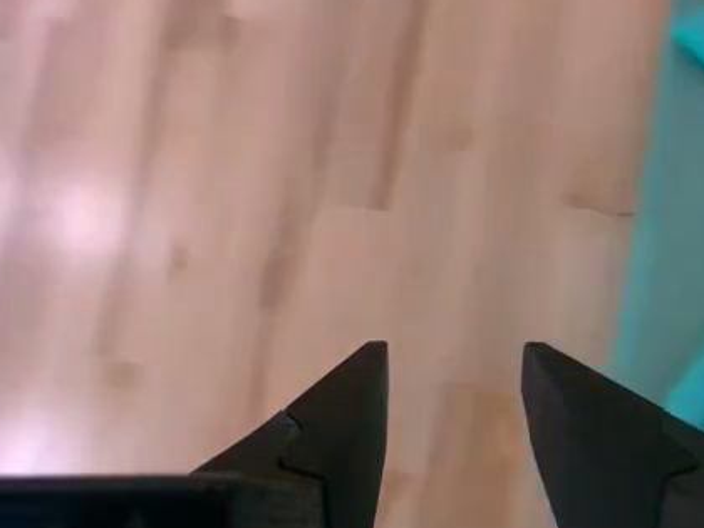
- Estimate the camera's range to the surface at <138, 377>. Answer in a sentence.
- From where the picture was taken, the surface at <138, 377> is about 0.336 meters away.
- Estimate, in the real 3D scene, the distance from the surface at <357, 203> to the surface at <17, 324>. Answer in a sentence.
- The direct distance between the surface at <357, 203> and the surface at <17, 324> works out to 0.250 meters.
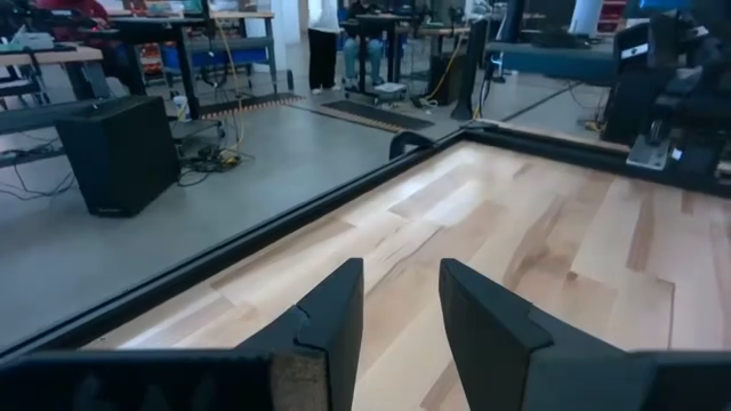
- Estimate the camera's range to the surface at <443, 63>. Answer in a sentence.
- From where the picture was taken, the surface at <443, 63> is about 4.132 meters away.
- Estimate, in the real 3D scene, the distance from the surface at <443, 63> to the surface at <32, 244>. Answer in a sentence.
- The direct distance between the surface at <443, 63> and the surface at <32, 244> works out to 3.868 meters.
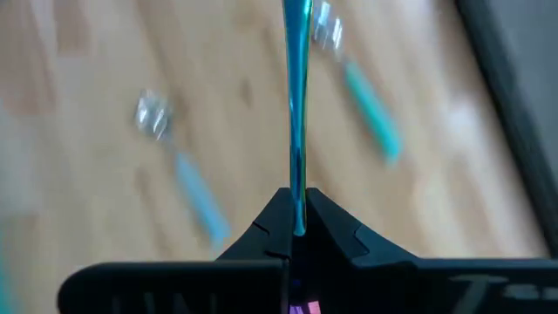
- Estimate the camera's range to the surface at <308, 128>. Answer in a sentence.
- From where the picture was taken, the surface at <308, 128> is about 0.302 meters away.
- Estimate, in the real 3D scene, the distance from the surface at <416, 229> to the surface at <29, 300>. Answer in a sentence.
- The direct distance between the surface at <416, 229> and the surface at <29, 300> works out to 0.374 meters.
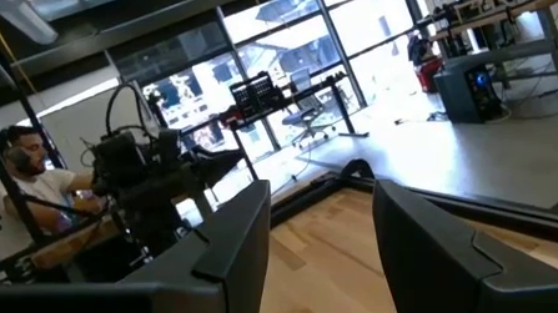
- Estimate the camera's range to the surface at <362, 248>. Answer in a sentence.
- From where the picture was taken, the surface at <362, 248> is about 0.561 meters away.
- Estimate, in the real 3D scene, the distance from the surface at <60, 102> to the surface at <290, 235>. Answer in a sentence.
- The direct distance between the surface at <60, 102> and the surface at <290, 235> works out to 4.623 meters.
